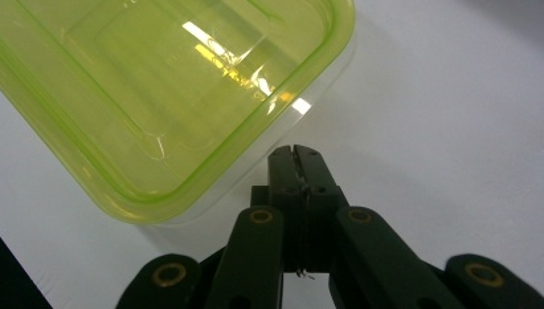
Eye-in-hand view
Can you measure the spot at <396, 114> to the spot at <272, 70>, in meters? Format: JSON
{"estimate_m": 0.066}

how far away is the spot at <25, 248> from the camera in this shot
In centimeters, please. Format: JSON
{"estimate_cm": 13.8}

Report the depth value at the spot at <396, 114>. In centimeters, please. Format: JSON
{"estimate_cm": 14.1}

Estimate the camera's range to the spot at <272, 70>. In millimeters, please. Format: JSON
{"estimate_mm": 148}

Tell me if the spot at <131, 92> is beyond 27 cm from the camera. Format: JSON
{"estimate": false}

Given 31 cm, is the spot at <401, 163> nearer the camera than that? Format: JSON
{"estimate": true}

